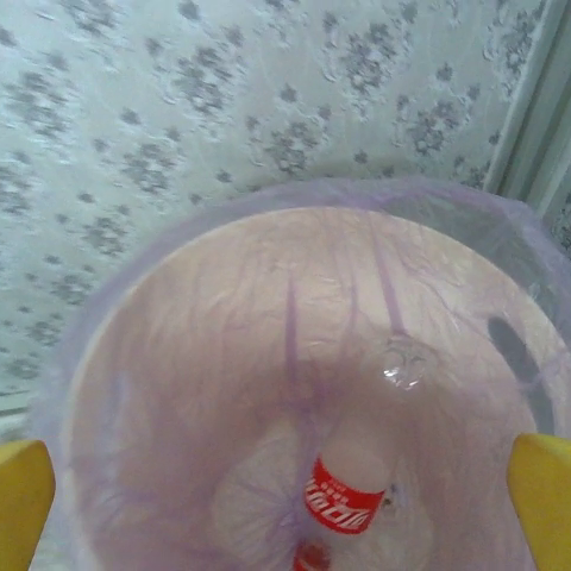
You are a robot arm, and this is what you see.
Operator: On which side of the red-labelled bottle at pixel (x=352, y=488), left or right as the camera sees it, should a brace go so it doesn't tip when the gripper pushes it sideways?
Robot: right
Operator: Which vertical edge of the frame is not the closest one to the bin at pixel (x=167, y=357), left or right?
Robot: right
